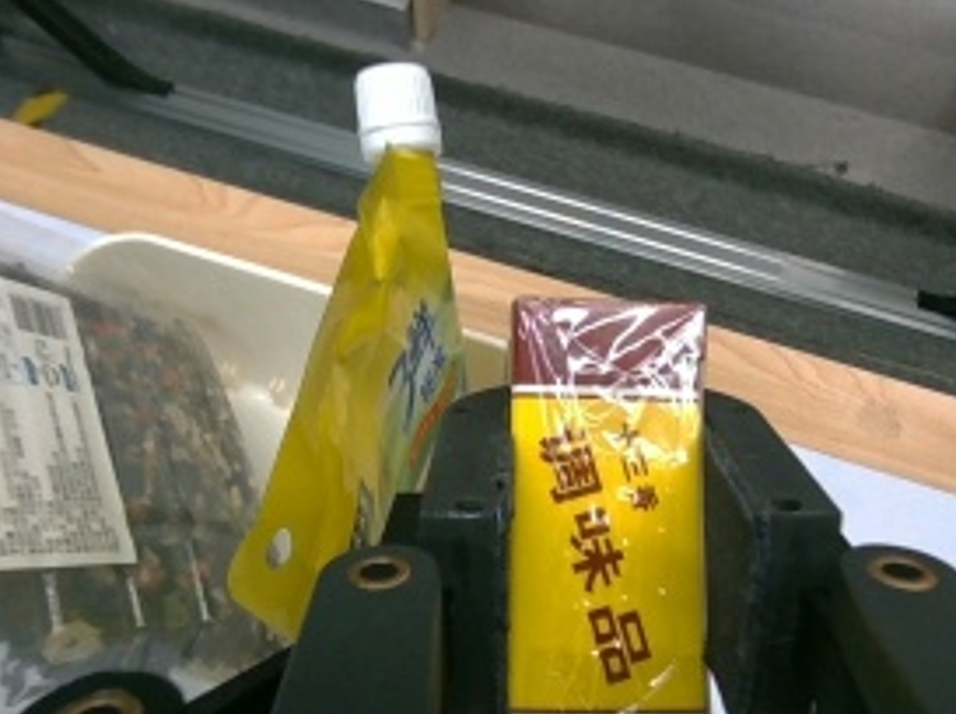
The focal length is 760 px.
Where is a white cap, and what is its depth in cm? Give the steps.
Location: (390, 96)
Opposite edges: (360, 117), (432, 104)
Apparent size = √((432 − 360)² + (117 − 104)²) = 73 px
Physical size ≈ 1.8 cm
Depth = focal length × physical size / apparent size = 760 × 1.8 / 73 = 18.7 cm
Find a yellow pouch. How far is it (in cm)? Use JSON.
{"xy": [383, 379], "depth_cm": 16.7}
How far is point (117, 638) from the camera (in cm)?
21.4
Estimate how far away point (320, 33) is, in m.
1.45
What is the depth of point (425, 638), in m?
0.06
